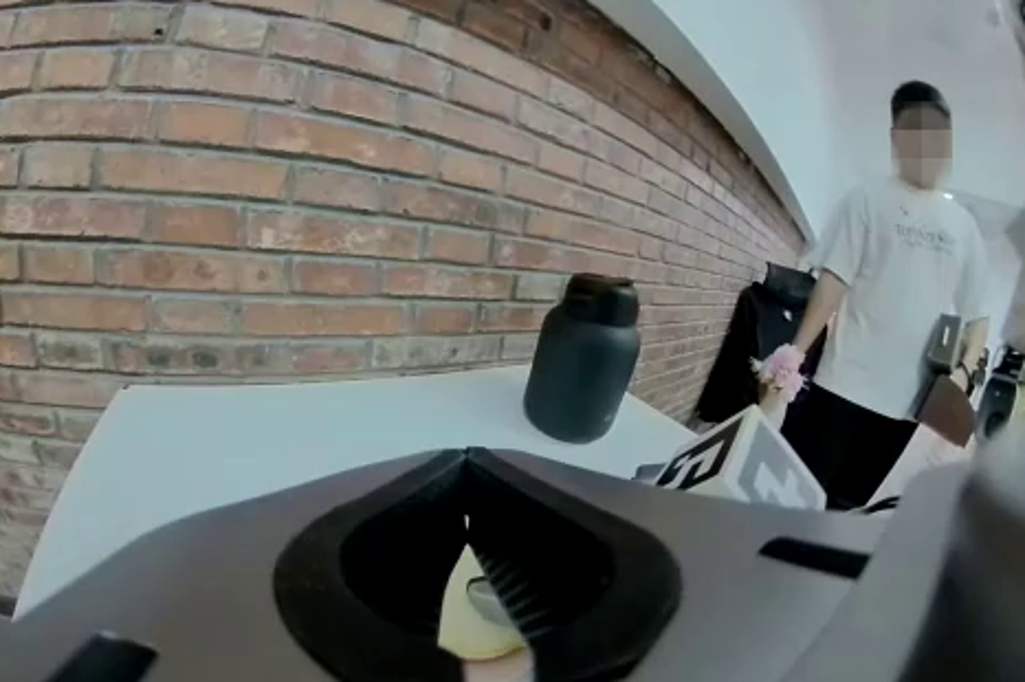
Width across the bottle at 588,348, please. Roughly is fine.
Somewhere near 13cm.

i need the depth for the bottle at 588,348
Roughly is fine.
Maybe 39cm.

